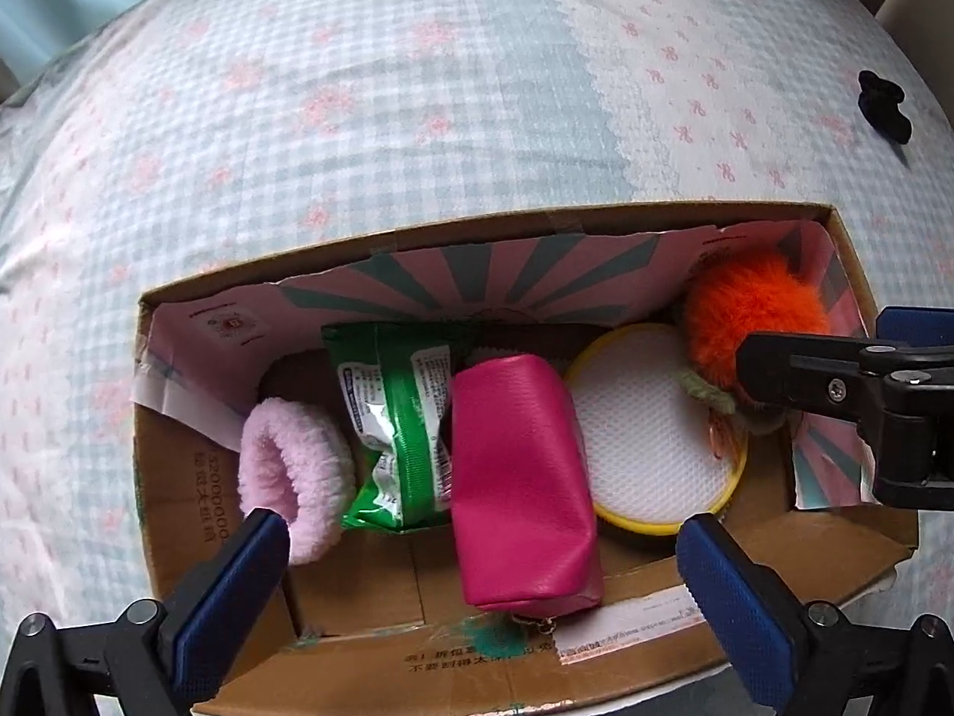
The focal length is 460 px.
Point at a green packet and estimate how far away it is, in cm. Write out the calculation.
Location: (394, 373)
Edges: (396, 323), (396, 531)
Apparent size = 531 - 323 = 208 px
Real size: about 9.6 cm
Distance from the camera = focal length * real size / apparent size = 460 * 9.6 / 208 = 21.2 cm
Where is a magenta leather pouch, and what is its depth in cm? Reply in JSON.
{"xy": [523, 521], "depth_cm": 16.4}
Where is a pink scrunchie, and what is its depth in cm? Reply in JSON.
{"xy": [295, 457], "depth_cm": 18.6}
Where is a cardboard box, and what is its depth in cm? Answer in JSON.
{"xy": [391, 651], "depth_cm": 17.6}
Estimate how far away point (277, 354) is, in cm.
22.5
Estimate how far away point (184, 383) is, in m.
0.171
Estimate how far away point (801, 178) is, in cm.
26.8
